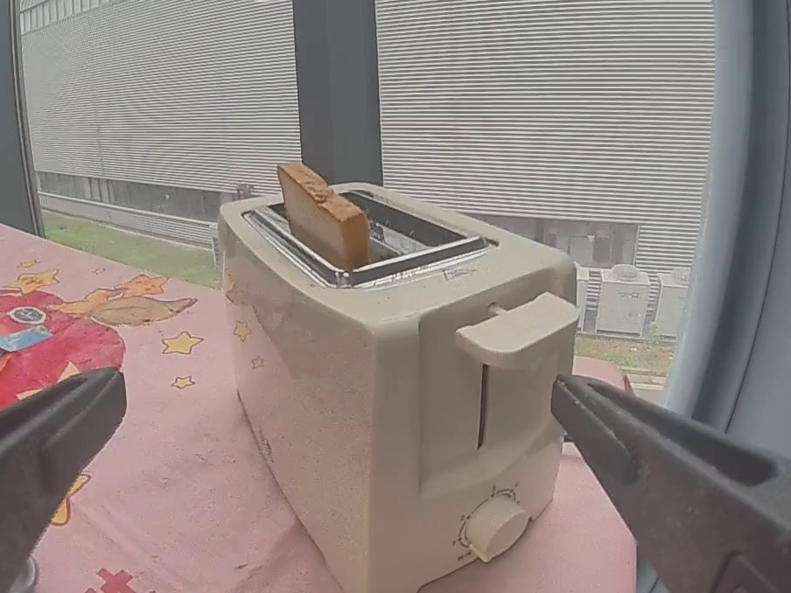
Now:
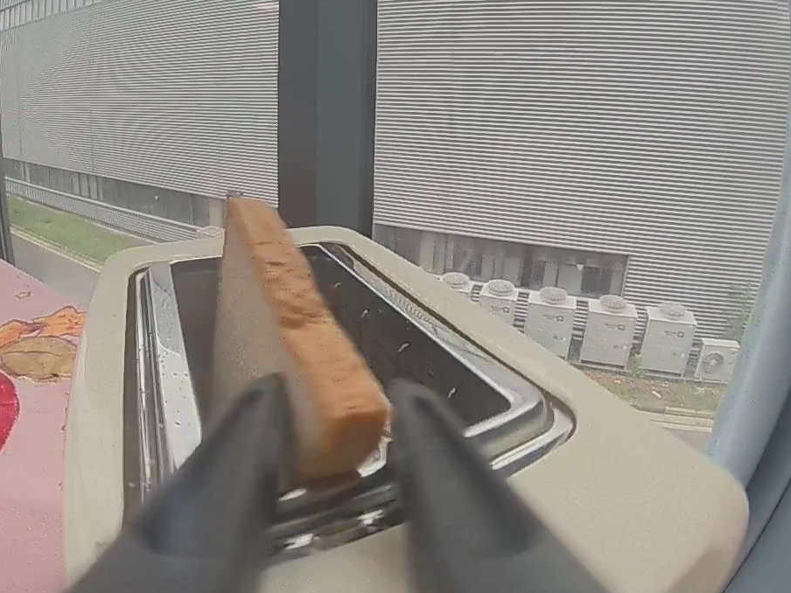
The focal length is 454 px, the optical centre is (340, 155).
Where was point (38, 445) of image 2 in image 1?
[147, 364]
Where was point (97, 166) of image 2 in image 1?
[130, 164]
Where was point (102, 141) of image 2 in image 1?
[134, 141]
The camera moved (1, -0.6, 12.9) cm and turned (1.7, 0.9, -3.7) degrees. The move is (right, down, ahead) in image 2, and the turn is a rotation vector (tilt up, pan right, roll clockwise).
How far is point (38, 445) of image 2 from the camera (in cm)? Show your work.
In image 1: (147, 364)
Lens distortion: too large to triangulate
Estimated depth ≈ 24.3 cm
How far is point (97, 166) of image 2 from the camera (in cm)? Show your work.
In image 1: (130, 164)
Lens distortion: too large to triangulate
Estimated depth ≈ 111.6 cm
